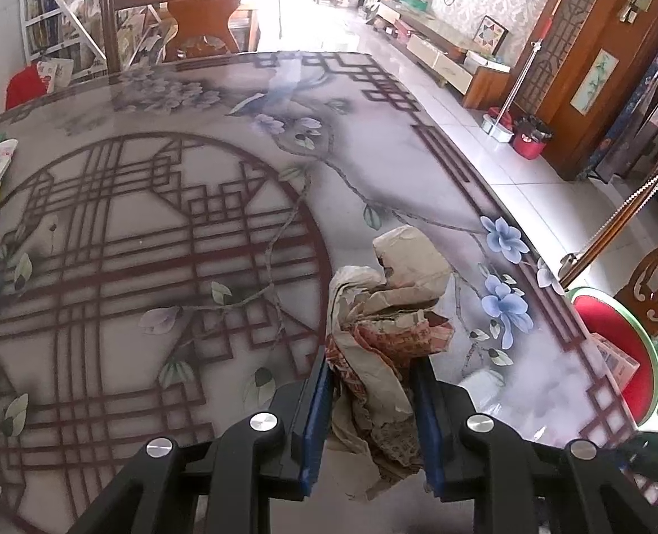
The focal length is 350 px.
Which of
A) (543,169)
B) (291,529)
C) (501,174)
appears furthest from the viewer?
(543,169)

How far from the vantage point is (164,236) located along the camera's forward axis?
0.281m

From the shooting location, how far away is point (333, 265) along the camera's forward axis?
0.946 feet

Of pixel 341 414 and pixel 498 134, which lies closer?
pixel 341 414

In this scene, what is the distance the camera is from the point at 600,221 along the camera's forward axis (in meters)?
1.728

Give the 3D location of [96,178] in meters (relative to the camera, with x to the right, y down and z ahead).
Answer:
(-0.261, -0.097, 0.312)

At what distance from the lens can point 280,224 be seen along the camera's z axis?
307 millimetres

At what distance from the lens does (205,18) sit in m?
0.496

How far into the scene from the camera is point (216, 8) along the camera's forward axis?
0.486 metres

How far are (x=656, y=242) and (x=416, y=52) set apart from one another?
2603 millimetres

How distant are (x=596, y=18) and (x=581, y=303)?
2.172 m

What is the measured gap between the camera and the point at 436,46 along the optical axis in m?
2.347

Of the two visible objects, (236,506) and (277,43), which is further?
(277,43)

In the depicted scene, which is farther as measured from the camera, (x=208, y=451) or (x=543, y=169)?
(x=543, y=169)

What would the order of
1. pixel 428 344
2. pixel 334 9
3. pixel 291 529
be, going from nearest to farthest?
pixel 428 344 → pixel 291 529 → pixel 334 9

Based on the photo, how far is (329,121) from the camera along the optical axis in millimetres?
420

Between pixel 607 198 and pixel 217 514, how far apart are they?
2.889 metres

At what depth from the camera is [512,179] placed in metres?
1.775

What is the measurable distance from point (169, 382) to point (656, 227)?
3.358 meters

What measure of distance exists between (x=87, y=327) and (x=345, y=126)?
1.201 feet

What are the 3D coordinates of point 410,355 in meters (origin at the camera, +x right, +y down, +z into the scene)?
(0.024, 0.026, 0.099)

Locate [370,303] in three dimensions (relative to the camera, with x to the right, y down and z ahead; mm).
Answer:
(12, 11, 103)

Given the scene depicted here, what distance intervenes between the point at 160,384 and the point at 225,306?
0.077 m
